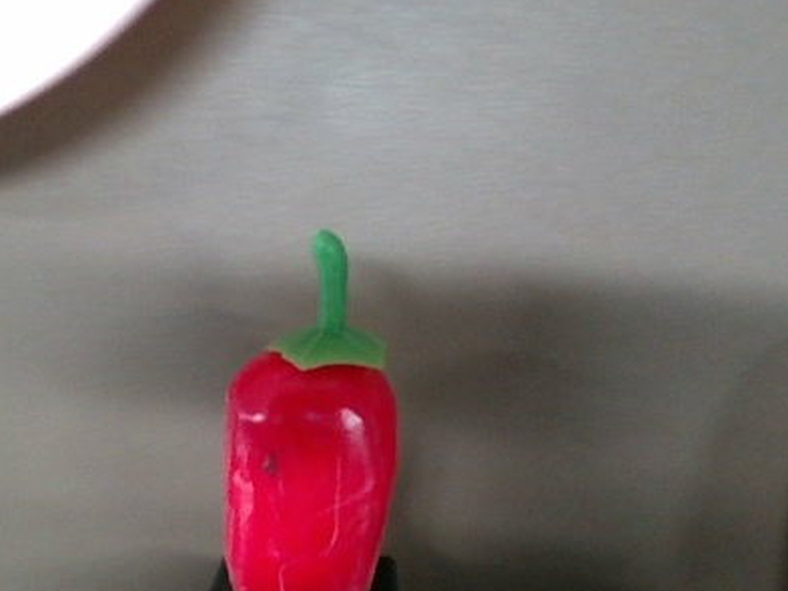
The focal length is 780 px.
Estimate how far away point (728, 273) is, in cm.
15.6
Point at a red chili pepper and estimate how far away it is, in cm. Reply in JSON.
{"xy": [311, 425], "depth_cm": 11.6}
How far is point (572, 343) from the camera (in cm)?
16.0
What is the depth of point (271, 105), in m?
0.157
